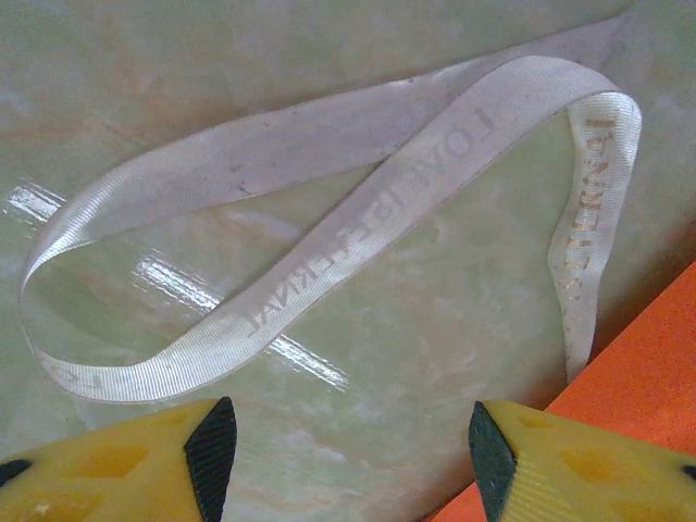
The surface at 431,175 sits 15.1 cm from the camera.
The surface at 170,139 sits 13.1 cm from the camera.
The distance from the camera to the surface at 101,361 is 16.4 cm.
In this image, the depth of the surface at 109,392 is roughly 16.9 cm.
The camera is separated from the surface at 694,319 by 18.5 cm.
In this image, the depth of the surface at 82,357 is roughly 16.1 cm.
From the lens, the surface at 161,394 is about 17.1 cm away.
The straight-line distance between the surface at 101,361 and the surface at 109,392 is 1.4 cm.
